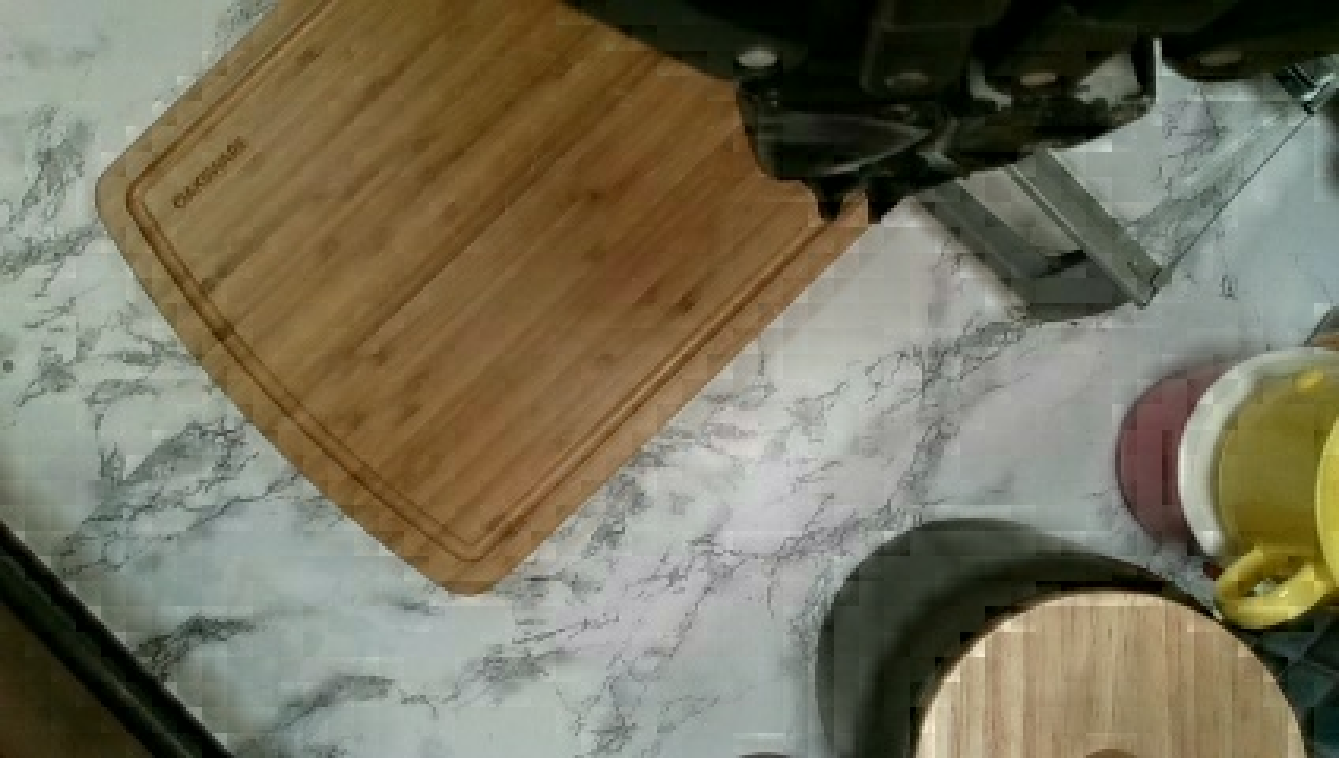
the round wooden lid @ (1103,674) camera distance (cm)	35.6
